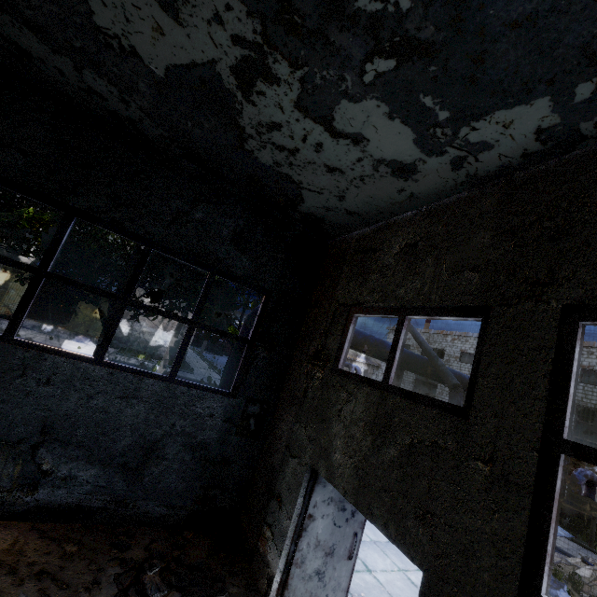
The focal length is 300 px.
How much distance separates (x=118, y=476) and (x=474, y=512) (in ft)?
18.7

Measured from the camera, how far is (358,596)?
5793 millimetres

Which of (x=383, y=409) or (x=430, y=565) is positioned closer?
(x=430, y=565)

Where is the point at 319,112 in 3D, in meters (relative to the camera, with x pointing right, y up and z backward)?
(0.27, 2.42, -3.88)

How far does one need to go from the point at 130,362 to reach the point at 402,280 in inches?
858

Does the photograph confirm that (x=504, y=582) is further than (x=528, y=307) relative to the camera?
No

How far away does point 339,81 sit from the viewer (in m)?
3.39

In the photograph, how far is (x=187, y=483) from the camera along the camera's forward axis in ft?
19.5

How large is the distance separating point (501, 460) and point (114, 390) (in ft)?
19.3

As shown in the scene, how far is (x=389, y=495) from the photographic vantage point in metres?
3.66

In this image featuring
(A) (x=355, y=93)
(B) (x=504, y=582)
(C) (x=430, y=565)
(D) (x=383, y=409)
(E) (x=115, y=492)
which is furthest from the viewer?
(E) (x=115, y=492)

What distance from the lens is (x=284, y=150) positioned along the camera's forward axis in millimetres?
4832

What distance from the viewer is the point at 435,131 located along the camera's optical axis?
360cm

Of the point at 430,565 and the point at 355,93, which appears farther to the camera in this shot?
the point at 355,93

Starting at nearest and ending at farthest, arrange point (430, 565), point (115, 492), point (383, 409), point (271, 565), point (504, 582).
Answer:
point (504, 582) → point (430, 565) → point (383, 409) → point (271, 565) → point (115, 492)

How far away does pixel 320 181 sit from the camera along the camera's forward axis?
5328 mm

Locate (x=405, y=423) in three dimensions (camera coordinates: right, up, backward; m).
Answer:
(1.37, -1.61, -3.84)

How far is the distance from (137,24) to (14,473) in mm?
6711

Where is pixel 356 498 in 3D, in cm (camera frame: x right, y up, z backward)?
(79, -271, -405)

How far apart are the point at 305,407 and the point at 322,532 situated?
6.65 feet

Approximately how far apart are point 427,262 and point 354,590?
654 cm

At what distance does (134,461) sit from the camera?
18.2ft

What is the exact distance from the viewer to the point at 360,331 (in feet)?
30.1
